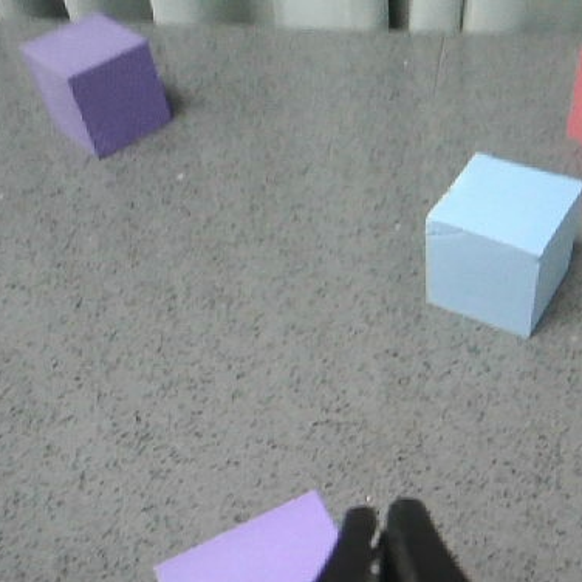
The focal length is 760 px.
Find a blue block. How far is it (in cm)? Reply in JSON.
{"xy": [503, 225], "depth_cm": 36.5}
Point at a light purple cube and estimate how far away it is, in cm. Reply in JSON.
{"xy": [95, 73], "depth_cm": 47.6}
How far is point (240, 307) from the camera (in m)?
0.419
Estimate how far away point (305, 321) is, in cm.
41.1
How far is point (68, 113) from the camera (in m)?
0.498
